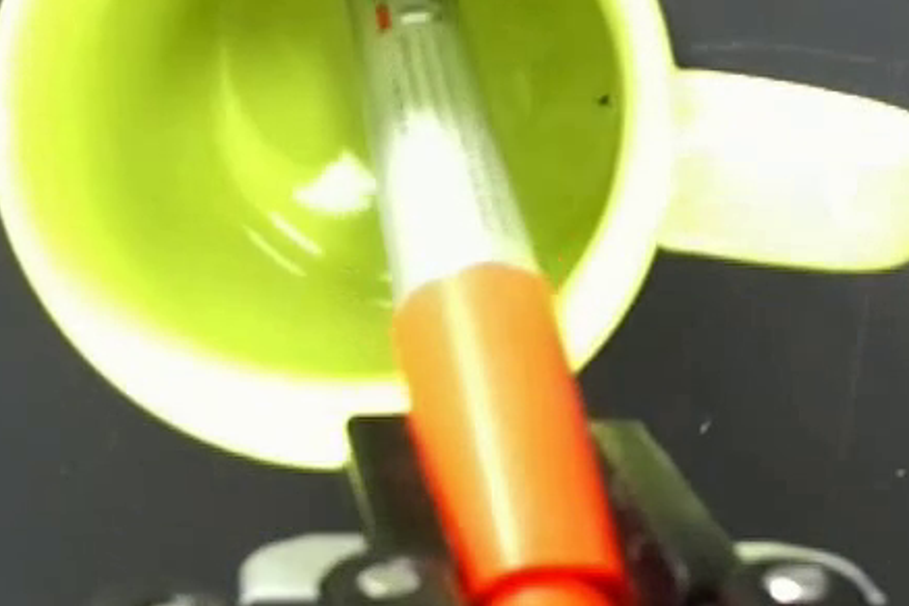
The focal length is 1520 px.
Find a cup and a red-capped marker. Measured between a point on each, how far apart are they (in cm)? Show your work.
Cup: pixel (175, 102), depth ≈ 23.7 cm
Red-capped marker: pixel (499, 414), depth ≈ 15.3 cm
Offset in the image plane ≈ 5.8 cm
Depth offset = 23.7 − 15.3 = 8.4 cm
Distance = √(offset in the image plane² + depth offset²) = √(5.8² + 8.4²) = 10.2 cm
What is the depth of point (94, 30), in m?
0.198
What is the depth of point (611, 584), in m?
0.144
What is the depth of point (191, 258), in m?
0.228
